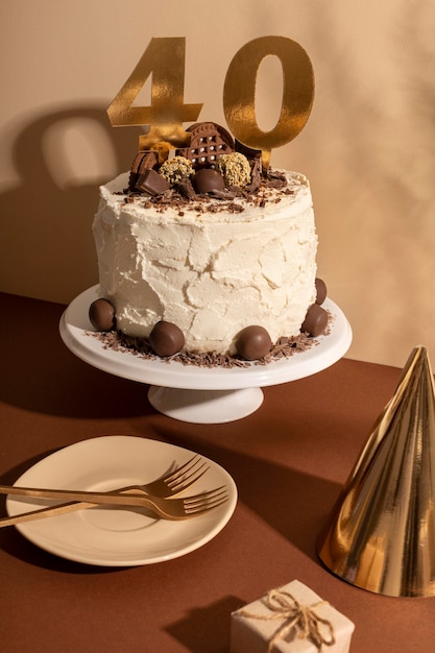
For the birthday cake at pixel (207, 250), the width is 0.190m.
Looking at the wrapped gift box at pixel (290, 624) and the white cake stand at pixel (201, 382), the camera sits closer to the wrapped gift box.
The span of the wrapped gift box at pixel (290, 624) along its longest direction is 0.083m.
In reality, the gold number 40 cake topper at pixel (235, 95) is 0.182m wide.
